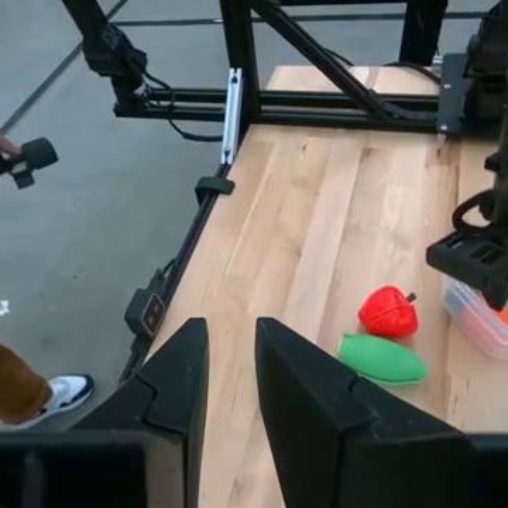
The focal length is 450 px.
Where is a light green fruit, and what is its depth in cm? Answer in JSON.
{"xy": [381, 359], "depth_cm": 46.6}
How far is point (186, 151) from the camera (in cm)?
224.9
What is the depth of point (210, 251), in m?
0.67
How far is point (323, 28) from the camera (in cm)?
271.5
